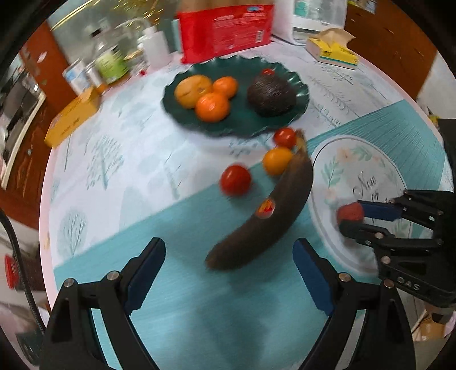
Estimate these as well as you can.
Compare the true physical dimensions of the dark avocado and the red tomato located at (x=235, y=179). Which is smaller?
red tomato
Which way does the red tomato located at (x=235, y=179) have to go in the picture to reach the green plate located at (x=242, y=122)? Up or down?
up
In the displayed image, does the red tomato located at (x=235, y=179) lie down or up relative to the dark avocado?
down
